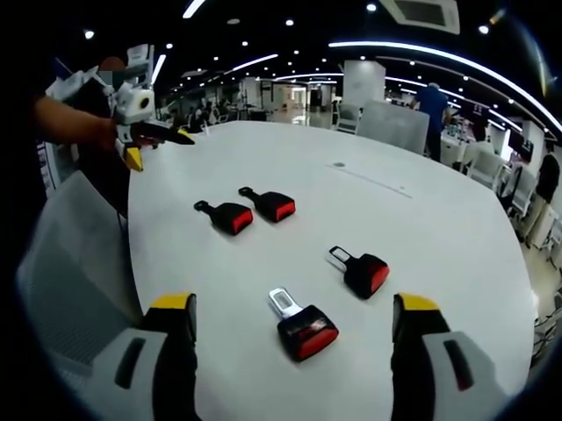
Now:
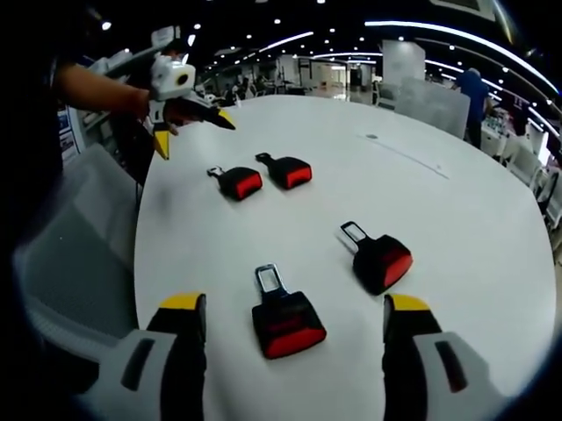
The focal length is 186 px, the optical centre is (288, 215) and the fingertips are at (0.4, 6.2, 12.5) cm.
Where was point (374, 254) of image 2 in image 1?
[360, 269]
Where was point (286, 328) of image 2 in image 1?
[310, 333]
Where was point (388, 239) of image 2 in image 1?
[368, 257]
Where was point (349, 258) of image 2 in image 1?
[340, 275]
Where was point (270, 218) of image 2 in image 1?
[266, 249]
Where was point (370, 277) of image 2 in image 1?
[360, 287]
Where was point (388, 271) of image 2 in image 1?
[373, 280]
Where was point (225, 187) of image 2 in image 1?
[218, 222]
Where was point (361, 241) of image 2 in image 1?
[347, 261]
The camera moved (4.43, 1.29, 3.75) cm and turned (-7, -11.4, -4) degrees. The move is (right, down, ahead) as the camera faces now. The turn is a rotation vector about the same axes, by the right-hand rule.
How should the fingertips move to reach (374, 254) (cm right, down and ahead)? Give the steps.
Same point in image 1: (360, 269)
Lens distortion: small
With the camera's turn undone = (360, 269) rotated by (7, 11.4, 4) degrees = (400, 256)
Parallax in x = 400 - 374 = 26 px
Pixels from centre = 400 - 288 = 112 px
Depth = (focal length × move right - pixels from centre × move ahead) / parallax = (186 × 4.43 - 112 × 3.75) / 26 = (823.98 - 420) / 26 = 403.98 / 26 = 15.5 cm
Right of the camera ≈ 7.9 cm
Down from the camera ≈ 3.6 cm
From the fingertips = (right, down, depth) - fingertips = (7.9, 3.6, 15.5) - (0.4, 6.2, 12.5) = (7.5, -2.6, 3.0) cm
Would the fingertips close on that exact spot? no
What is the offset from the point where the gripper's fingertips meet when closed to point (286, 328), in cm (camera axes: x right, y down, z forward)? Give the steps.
Same point in image 1: (310, 333)
Lens distortion: significant, but it mostly cancels in the depth
With the camera's turn undone = (310, 333) rotated by (7, 11.4, 4) degrees = (339, 309)
Parallax in x = 339 - 286 = 53 px
Pixels from centre = 339 - 288 = 51 px
Depth = (focal length × move right - pixels from centre × move ahead) / parallax = (186 × 4.43 - 51 × 3.75) / 53 = (823.98 - 191.25) / 53 = 632.73 / 53 = 11.9 cm
Right of the camera ≈ -0.1 cm
Down from the camera ≈ 8.4 cm
From the fingertips = (right, down, depth) - fingertips = (-0.1, 8.4, 11.9) - (0.4, 6.2, 12.5) = (-0.5, 2.2, -0.6) cm
Would the fingertips close on that exact spot? no
